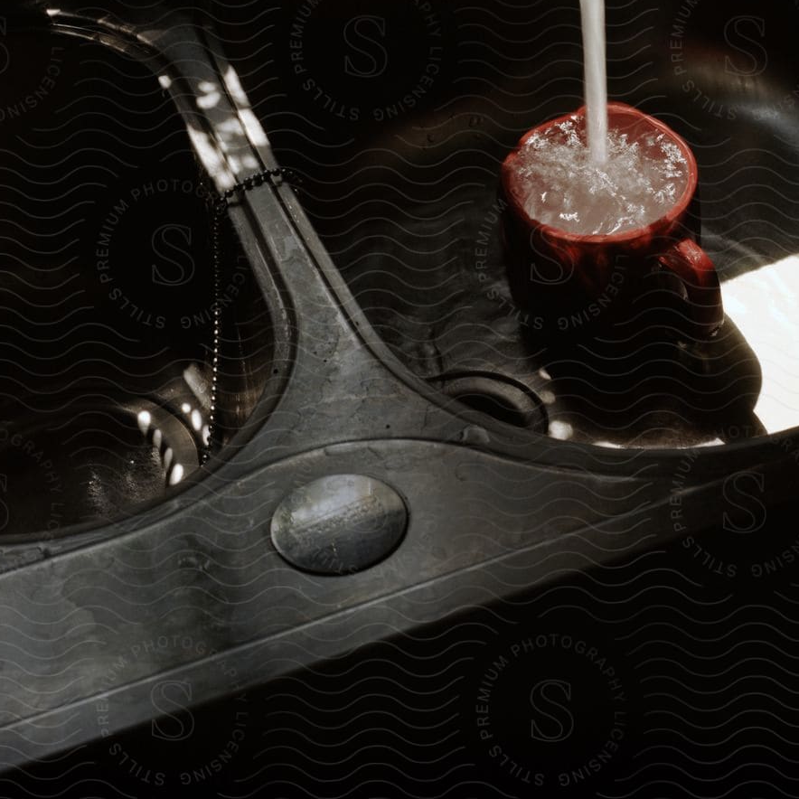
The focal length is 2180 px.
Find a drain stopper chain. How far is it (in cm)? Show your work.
Location: (218, 284)
Edges: (202, 463), (248, 176)
Apparent span = √((248 - 202)² + (463 - 176)²) = 291 px
True span ≈ 12.5 cm
Depth = focal length × true span / apparent span = 2180 × 12.5 / 291 = 93.6 cm
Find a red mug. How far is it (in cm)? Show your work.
Location: (608, 258)
Edges: (506, 237), (714, 264)
Apparent span = √((714 - 506)² + (264 - 237)²) = 210 px
True span ≈ 10.0 cm
Depth = focal length × true span / apparent span = 2180 × 10.0 / 210 = 103.8 cm
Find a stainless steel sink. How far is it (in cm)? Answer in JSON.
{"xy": [773, 89], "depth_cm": 115.6}
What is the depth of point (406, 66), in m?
1.106
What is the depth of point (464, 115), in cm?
113.4
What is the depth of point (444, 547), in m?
0.829
